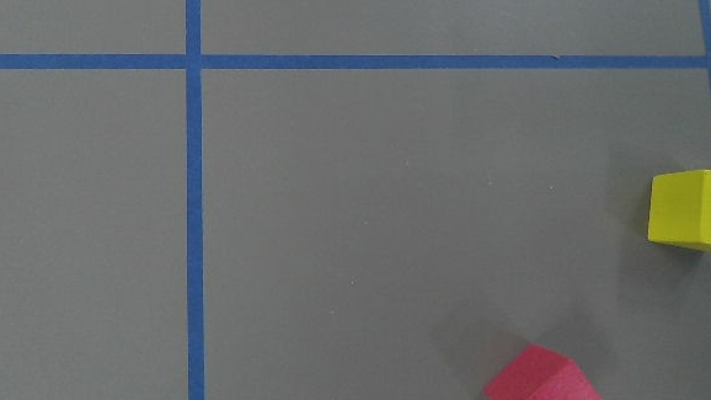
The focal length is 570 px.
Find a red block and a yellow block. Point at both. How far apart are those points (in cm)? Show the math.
Red block: at (541, 395), depth ≈ 34.0 cm
Yellow block: at (687, 208), depth ≈ 38.4 cm
Gap across the image ≈ 15.6 cm
Depth gap = 38.4 - 34.0 = 4.4 cm
Distance = √(gap across the image² + depth gap²) = √(15.6² + 4.4²) = 16.2 cm
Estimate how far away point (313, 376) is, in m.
0.371
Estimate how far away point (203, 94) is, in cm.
38.3
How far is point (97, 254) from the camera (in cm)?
36.0
